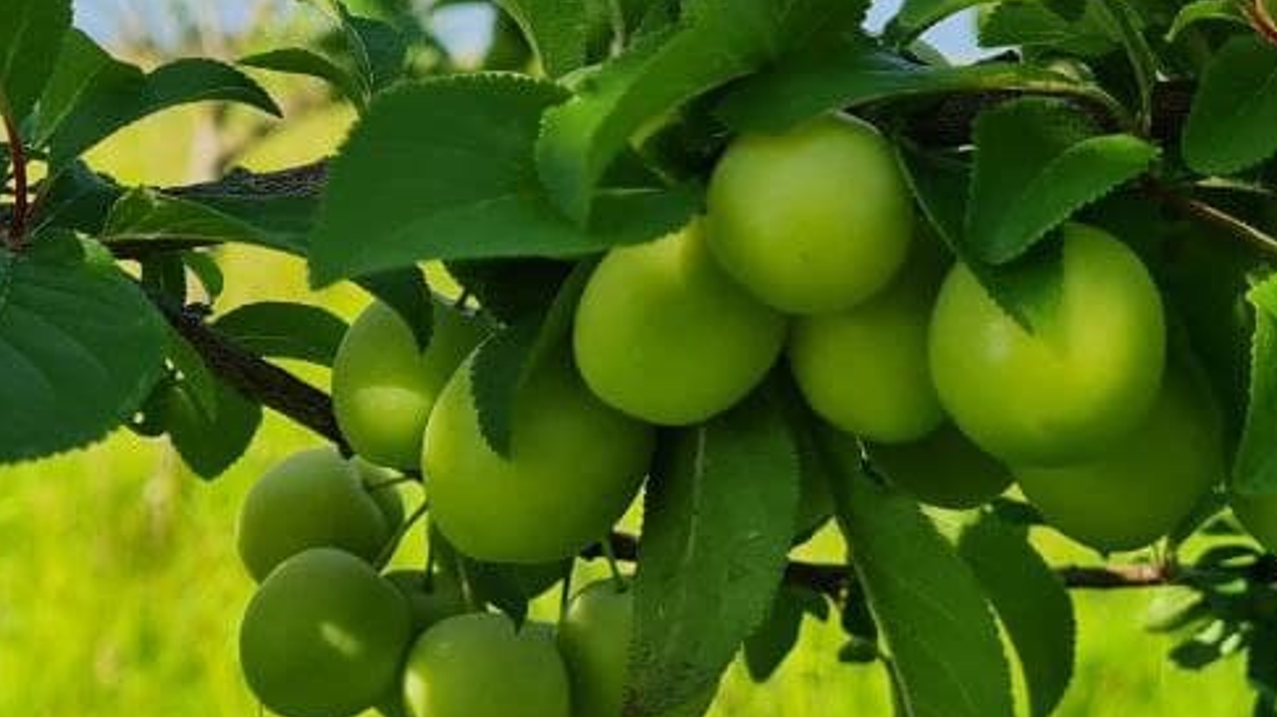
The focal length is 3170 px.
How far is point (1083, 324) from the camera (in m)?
0.327
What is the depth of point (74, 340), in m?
0.353
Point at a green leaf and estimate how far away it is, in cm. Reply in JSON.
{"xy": [939, 689], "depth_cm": 35.9}
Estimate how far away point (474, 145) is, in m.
0.339
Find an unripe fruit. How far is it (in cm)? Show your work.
Position in the image: (1049, 353)
Opposite edges: (949, 413), (1157, 287)
Span in pixels = sqrt((1157 - 949)**2 + (413 - 287)**2) = 243 px
Actual span ~ 2.5 cm
Depth = focal length * actual span / span in pixels = 3170 * 2.5 / 243 = 32.6 cm
